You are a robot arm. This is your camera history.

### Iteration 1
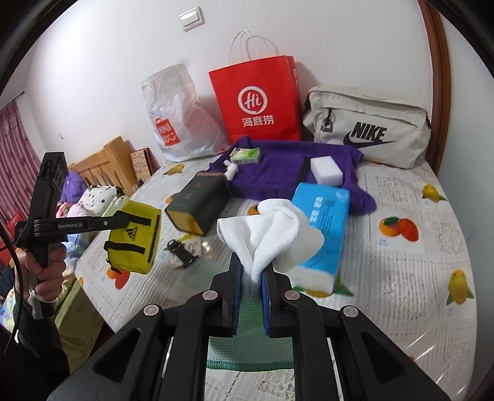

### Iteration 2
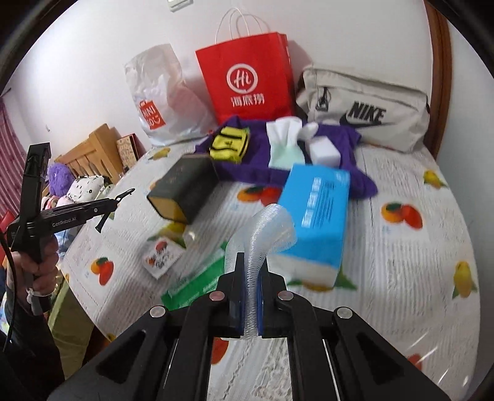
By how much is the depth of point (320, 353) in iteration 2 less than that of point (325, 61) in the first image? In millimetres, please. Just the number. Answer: 367
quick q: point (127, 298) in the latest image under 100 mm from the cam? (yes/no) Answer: No
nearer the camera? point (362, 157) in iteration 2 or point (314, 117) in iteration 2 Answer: point (362, 157) in iteration 2
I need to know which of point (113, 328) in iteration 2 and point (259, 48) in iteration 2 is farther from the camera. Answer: point (259, 48) in iteration 2
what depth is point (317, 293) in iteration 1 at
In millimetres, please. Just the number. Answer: 223
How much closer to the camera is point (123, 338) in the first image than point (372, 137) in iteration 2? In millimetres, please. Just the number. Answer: 320
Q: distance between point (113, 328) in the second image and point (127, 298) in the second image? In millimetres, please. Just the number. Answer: 61
